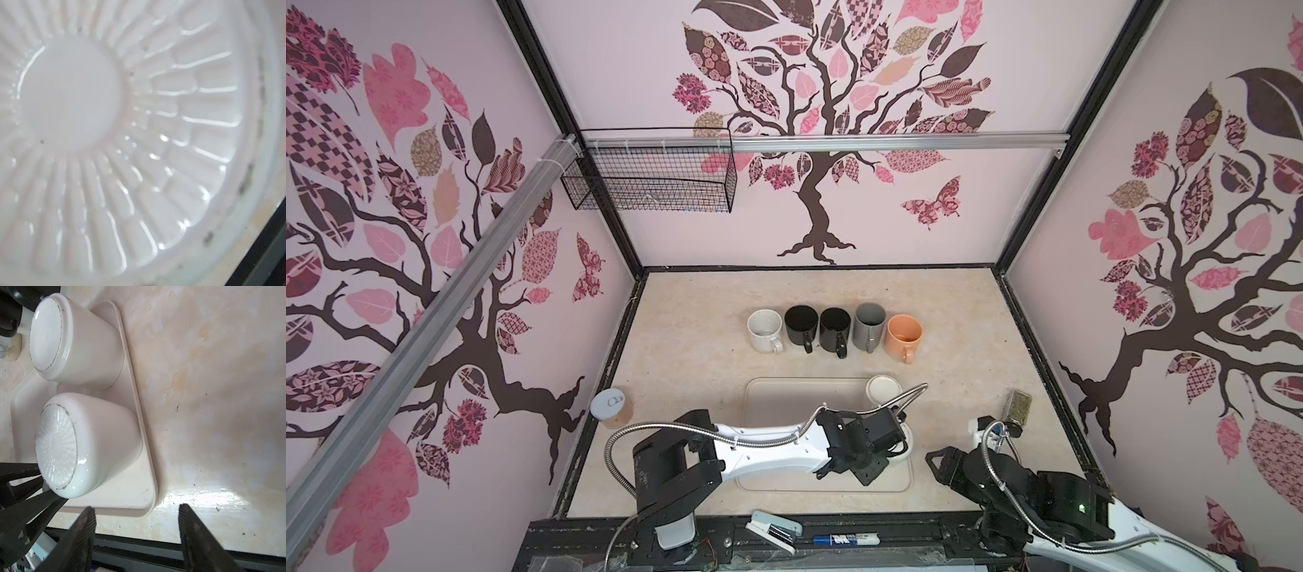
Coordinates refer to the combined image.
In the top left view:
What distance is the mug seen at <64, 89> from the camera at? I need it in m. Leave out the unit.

0.060

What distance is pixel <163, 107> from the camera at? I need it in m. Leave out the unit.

0.064

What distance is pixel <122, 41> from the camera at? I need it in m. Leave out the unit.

0.061

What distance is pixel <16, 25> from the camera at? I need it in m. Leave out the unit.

0.053

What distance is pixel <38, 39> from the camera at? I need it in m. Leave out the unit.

0.056

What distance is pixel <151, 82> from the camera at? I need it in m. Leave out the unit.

0.064

